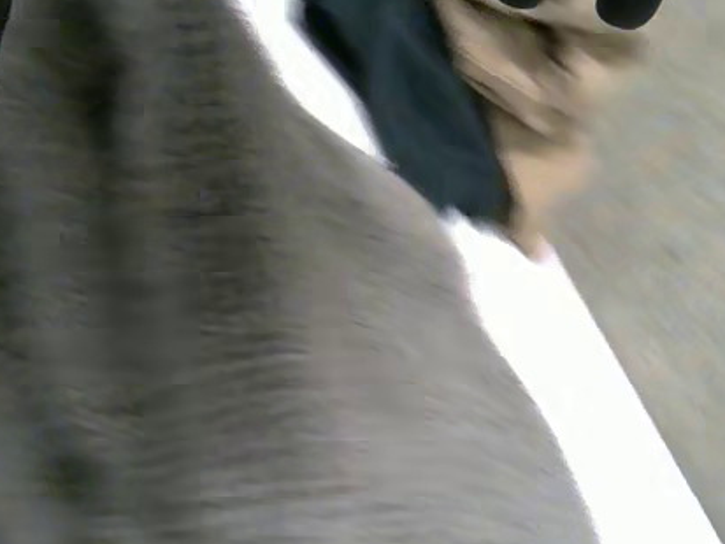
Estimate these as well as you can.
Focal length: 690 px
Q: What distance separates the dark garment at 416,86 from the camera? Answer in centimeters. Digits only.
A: 46.2
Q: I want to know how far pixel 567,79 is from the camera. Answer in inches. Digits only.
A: 18.9
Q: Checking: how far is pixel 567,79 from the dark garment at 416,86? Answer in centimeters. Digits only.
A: 10.6
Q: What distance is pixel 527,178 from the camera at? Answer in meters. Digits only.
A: 0.538
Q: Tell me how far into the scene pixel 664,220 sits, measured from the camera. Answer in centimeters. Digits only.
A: 73.3
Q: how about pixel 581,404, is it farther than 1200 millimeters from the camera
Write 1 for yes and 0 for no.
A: 0
